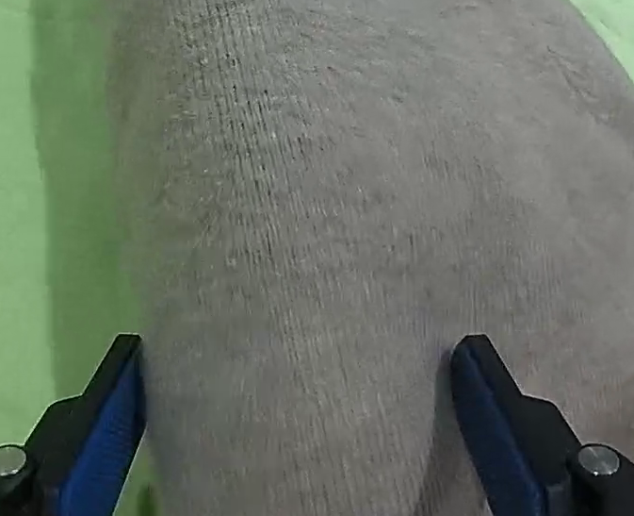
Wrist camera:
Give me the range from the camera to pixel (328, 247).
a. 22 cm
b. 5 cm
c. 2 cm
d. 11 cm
d

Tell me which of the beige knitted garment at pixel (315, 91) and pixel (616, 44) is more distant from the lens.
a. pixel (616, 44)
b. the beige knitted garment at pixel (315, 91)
a

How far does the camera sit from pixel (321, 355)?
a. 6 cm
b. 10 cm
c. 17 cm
b

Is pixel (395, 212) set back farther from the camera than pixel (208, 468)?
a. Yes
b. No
a

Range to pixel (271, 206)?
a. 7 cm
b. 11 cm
b

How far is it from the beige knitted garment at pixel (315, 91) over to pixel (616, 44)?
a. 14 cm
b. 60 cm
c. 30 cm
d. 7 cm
c

